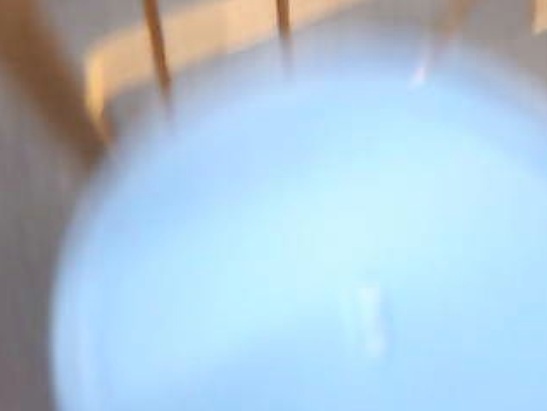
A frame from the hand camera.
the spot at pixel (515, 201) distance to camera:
0.077 m
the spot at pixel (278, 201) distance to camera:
0.077 m
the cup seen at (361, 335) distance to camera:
0.073 m
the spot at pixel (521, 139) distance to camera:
0.079 m
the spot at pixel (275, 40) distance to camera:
0.249 m
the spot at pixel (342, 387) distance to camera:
0.072 m
